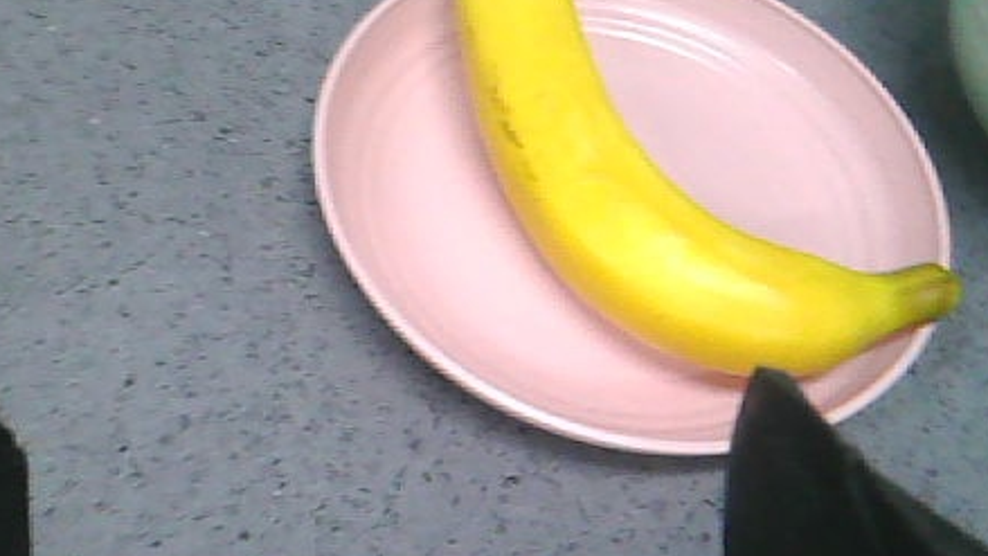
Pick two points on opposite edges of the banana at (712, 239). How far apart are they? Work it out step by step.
True size: about 15.2 cm
Endpoints: (459, 26), (852, 357)
Size in the image = sqrt((852 - 459)^2 + (357 - 26)^2) = 514 px
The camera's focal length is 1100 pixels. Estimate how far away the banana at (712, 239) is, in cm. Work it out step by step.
Depth = focal length * true size / size in the image = 1100 * 15.2 / 514 = 32.5 cm
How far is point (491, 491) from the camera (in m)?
0.297
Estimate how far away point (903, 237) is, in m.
0.344
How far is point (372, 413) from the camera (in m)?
0.306
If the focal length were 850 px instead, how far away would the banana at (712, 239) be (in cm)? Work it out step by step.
Depth = focal length * true size / size in the image = 850 * 15.2 / 514 = 25.1 cm
